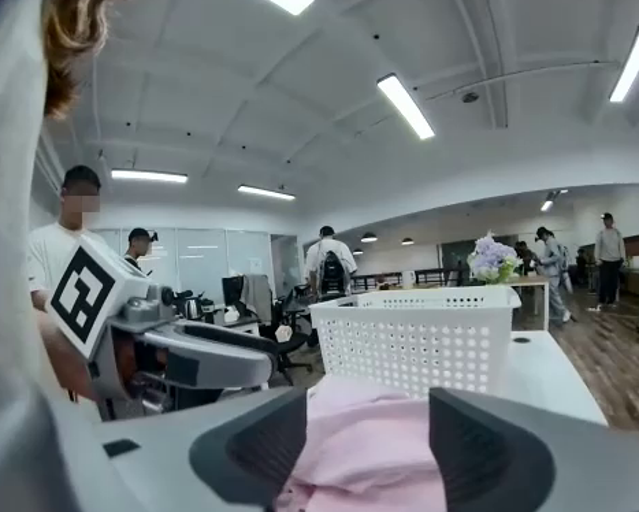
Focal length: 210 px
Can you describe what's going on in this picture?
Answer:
A gripper's dark-tipped jaws are around a piece of soft pink fabric, with a white table and a perforated white container just beyond. Another robotic gripper carrying a black-and-white square marker is on the left. Behind them is a bright, open room with a white ceiling, office chairs and several people standing around.
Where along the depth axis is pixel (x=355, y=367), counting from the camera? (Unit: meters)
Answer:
0.32 meters.
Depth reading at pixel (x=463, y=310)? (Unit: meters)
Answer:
0.20 meters.
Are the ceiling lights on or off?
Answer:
Switched on
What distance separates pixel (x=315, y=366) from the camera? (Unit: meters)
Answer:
2.25 meters.
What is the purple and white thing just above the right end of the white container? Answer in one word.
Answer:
Flowers
